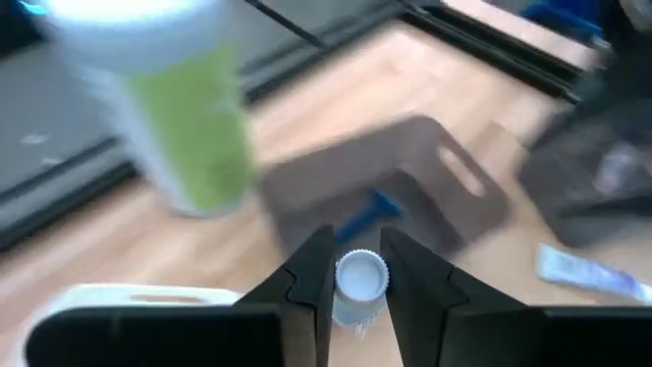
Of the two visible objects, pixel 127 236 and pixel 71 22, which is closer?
pixel 71 22

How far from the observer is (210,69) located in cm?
22.3

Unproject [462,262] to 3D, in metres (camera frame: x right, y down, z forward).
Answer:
(0.137, 0.078, 0.337)

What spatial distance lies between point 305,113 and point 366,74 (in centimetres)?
12.5

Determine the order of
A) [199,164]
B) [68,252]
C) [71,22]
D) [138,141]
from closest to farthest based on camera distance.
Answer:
[71,22]
[138,141]
[199,164]
[68,252]

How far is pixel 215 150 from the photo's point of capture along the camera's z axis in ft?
0.906

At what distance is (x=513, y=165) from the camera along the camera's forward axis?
413 mm

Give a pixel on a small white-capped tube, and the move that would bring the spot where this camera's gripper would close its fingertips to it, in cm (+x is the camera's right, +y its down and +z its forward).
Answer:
(361, 277), offset (-0.1, 0.7, -1.5)

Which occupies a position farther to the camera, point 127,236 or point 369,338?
point 127,236

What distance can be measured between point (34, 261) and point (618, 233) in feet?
1.846

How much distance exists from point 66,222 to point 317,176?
260 millimetres

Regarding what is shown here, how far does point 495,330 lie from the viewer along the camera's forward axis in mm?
43

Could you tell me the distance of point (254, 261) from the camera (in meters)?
0.323

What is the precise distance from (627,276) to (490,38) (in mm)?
411

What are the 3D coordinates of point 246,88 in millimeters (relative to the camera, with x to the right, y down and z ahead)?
(-110, -131, 439)

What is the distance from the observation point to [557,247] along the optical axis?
1.159 feet

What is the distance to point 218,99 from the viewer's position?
243mm

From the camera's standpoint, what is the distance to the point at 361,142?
322 millimetres
